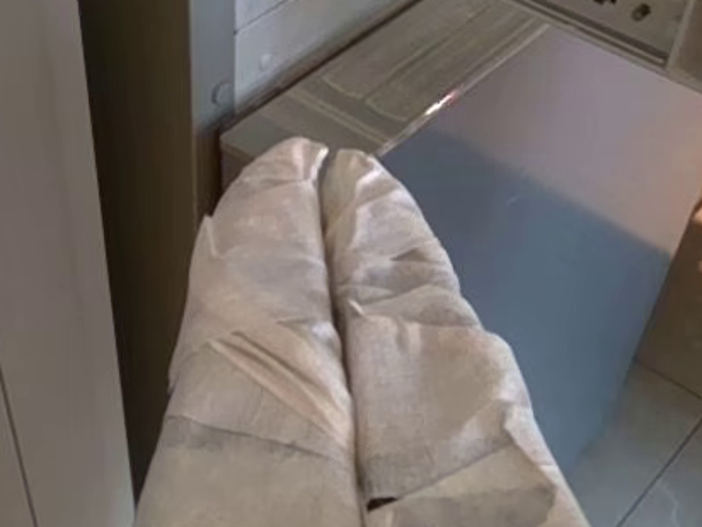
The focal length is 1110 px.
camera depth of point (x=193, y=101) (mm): 444
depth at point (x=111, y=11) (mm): 424
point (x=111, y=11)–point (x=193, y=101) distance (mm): 49
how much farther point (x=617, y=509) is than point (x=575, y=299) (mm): 383
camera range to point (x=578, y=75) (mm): 623
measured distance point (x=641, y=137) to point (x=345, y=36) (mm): 342
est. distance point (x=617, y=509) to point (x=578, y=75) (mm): 750
